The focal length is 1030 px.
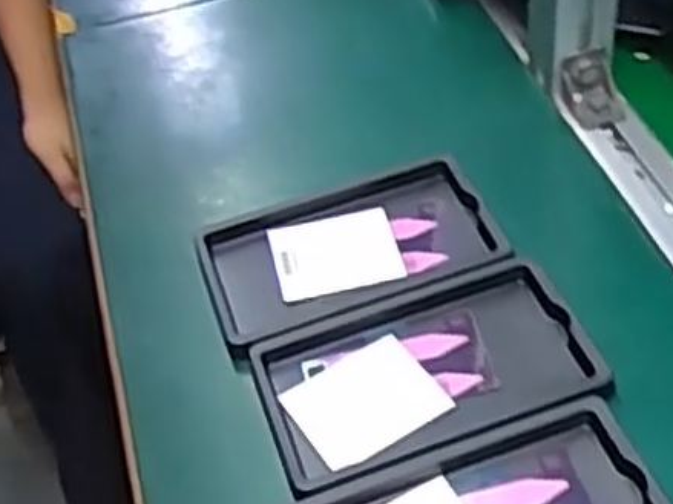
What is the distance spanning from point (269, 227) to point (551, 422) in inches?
7.92

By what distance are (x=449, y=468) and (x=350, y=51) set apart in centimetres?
37.9

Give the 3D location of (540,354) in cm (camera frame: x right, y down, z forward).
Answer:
(10.1, 5.1, 51.1)

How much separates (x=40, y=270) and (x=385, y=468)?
2.422 ft

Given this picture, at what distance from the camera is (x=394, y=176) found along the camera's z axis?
599mm

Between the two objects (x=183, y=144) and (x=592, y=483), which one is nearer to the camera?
(x=592, y=483)

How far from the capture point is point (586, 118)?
2.077 feet

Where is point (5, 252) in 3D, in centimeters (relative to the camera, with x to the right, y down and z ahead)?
(-36.0, 0.0, 112.9)

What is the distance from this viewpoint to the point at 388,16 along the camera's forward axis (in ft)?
2.49

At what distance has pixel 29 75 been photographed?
97.7cm

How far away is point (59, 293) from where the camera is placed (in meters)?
1.12

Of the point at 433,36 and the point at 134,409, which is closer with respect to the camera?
the point at 134,409

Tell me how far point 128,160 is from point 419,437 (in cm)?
28.9

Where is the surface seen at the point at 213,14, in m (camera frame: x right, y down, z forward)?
(-0.090, -0.174, 0.759)

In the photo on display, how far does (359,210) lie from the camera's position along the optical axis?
593 mm

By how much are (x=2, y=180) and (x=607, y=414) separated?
0.76 metres

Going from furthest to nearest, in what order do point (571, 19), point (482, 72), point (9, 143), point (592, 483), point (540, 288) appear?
point (9, 143) > point (482, 72) > point (571, 19) > point (540, 288) > point (592, 483)

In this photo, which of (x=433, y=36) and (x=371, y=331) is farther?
(x=433, y=36)

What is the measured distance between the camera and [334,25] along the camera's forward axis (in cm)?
76.5

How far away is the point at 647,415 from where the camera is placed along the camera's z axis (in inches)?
19.27

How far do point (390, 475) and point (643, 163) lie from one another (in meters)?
0.27

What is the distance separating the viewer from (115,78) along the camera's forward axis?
703 mm

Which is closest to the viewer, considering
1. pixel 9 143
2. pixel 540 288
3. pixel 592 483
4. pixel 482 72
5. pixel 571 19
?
pixel 592 483
